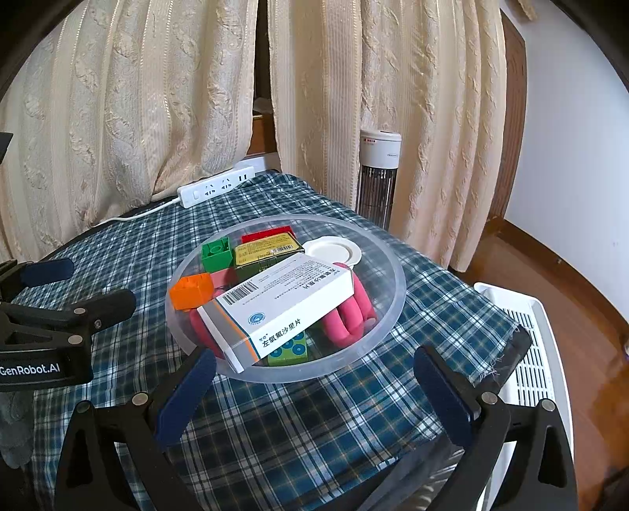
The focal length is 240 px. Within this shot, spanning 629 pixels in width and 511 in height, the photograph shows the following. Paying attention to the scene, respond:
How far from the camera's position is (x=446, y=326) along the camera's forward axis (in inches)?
7.79

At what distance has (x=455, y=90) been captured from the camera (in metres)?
0.630

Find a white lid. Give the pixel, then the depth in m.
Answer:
(332, 252), 0.266 m

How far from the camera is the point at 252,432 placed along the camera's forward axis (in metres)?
0.135

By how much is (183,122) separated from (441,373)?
0.638 meters

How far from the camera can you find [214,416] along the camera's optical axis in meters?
0.142

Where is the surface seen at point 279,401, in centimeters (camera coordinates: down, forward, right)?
(8.9, 15.4, -2.6)

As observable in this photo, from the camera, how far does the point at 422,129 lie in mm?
646

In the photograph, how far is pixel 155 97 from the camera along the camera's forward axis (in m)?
0.323

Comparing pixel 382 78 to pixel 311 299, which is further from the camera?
pixel 382 78

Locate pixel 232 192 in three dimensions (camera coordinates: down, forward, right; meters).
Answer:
(-0.189, 0.498, -0.188)

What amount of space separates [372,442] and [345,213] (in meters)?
0.327

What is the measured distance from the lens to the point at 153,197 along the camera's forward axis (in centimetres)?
46.0

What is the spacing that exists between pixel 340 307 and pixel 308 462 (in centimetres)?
11.9

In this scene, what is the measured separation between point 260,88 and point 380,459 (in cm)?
82.1

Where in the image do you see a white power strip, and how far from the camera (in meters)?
(216, 189), 0.475 meters

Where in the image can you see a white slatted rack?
(530, 357)

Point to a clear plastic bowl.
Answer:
[393,275]

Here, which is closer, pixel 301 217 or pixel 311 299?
pixel 311 299

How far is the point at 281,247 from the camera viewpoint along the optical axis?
0.735ft

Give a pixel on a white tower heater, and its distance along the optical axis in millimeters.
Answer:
(379,177), 605 millimeters

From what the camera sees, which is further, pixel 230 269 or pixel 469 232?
pixel 469 232

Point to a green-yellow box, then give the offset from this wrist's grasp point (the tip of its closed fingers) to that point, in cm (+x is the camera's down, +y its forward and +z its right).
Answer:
(267,252), offset (-5.9, 9.1, -4.6)
